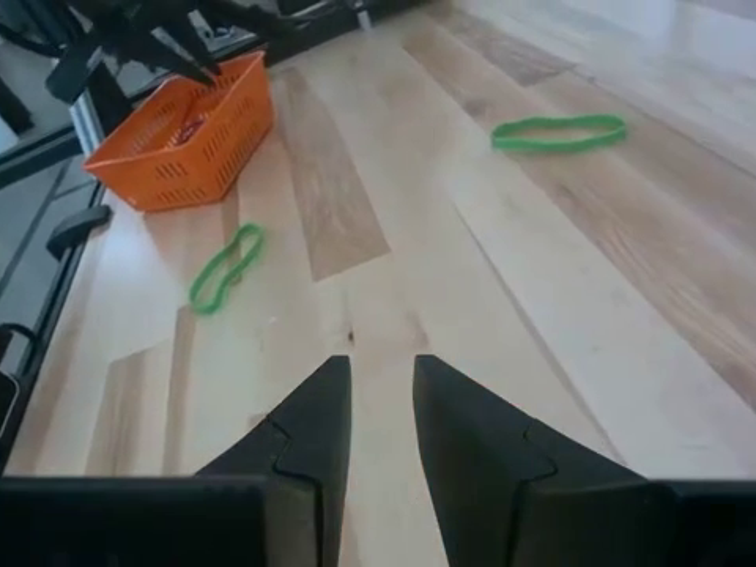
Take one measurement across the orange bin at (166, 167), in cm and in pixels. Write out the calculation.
Physical span ≈ 15.9 cm
Opposite edges: (129, 203), (264, 69)
Span in the image = sqrt((264 - 129)^2 + (203 - 69)^2) = 190 px
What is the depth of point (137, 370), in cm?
28.7
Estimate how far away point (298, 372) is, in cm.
24.4
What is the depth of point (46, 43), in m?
0.539
